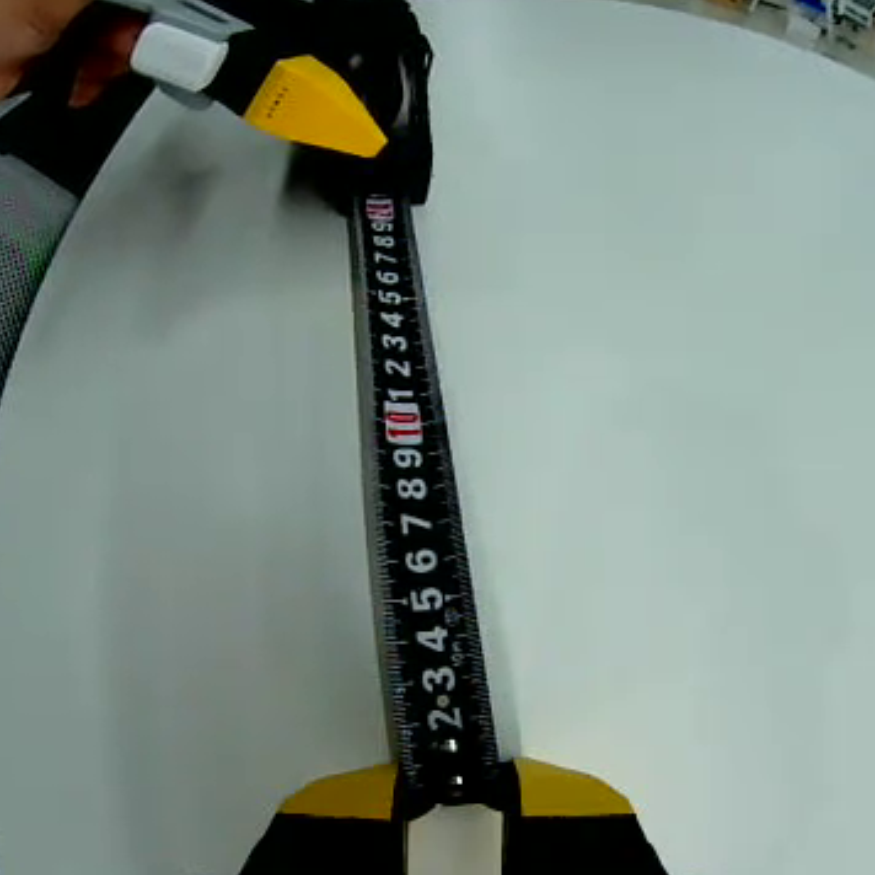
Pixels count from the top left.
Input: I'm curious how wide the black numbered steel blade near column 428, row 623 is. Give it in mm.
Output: 22 millimetres
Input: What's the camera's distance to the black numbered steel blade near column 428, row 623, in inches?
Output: 4.6 inches
